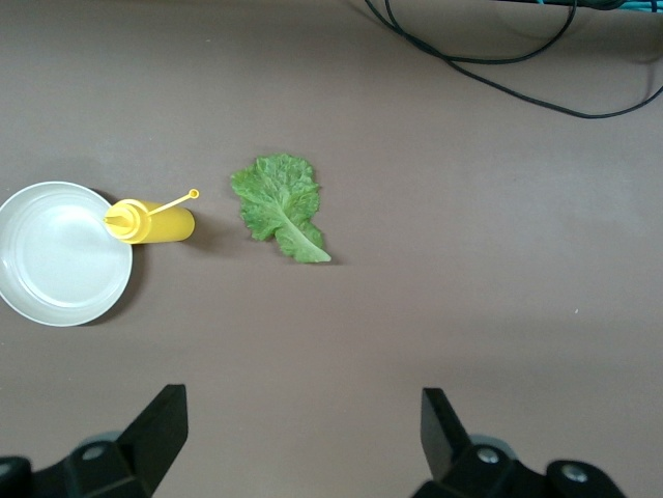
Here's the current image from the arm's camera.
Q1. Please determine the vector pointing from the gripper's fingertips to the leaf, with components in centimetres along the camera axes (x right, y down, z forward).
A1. -6.7, -14.3, 38.0

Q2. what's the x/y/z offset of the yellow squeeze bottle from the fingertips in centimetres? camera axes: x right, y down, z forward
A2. -19.3, -8.9, 25.0

